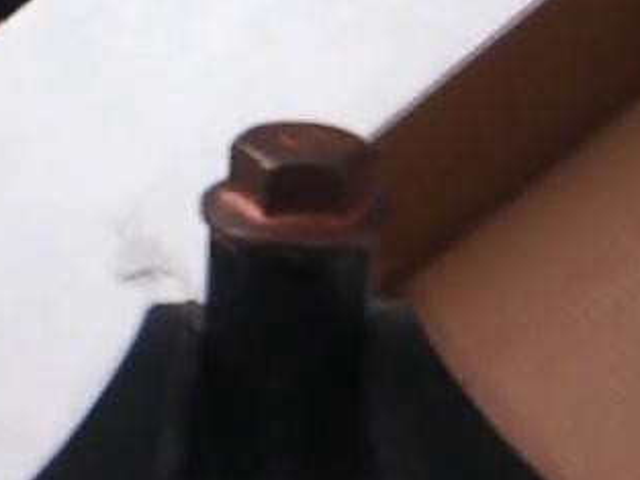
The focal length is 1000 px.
Order pixel [129, 264] and pixel [487, 323] by distance to the camera: which is closest?
Pixel [487, 323] is in front.
Could you work out the distance between pixel [487, 323] and pixel [201, 25] (mm)?
They're about 228mm apart.
Tell me: pixel [620, 415] or pixel [131, 231], which is nearer the camera?
Closer: pixel [620, 415]
